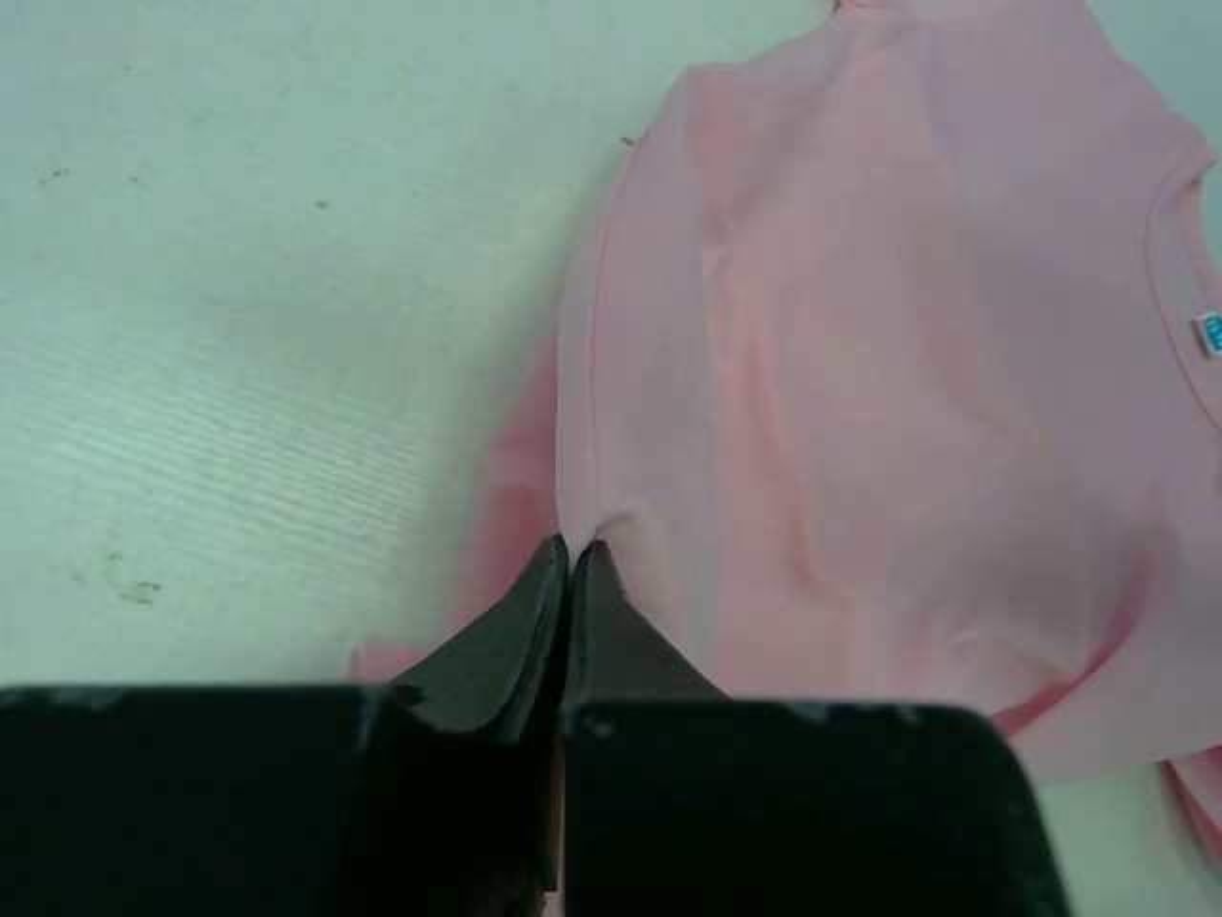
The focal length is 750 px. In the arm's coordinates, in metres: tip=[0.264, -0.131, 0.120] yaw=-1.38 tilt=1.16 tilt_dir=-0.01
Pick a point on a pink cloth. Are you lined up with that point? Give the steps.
Pink cloth: pixel (875, 390)
Going straight down, the gripper lands at: (460, 584)
Offset right in the picture ≈ 0.166 m
Offset up in the picture ≈ 0.086 m
Picture right, in the arm's axes = (cos(yaw), sin(yaw)) = (cos(-1.38), sin(-1.38)) = (0.190, -0.982)
Picture up, in the arm's axes = (-sin(yaw), cos(yaw)) = (0.982, 0.190)
Move = offset right · picture right + offset up · picture up = 0.166 · (0.190, -0.982) + 0.086 · (0.982, 0.190) = (0.116, -0.147) m
Goal = tip + move = (0.264, -0.131) + (0.116, -0.147) = (0.380, -0.278) m
Distance to move = √(0.116² + (-0.147)²) = 0.187 m
Lined up (within 0.02 m)? 0.187 ≥ 0.02, so no
